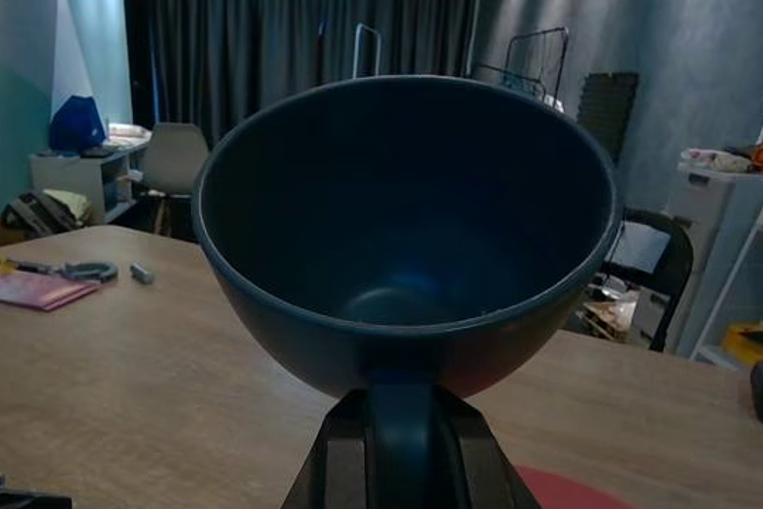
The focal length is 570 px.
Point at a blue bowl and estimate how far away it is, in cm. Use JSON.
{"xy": [401, 226], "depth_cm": 17.3}
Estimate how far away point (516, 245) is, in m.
0.15
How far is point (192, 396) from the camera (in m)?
0.45
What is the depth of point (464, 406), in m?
0.09
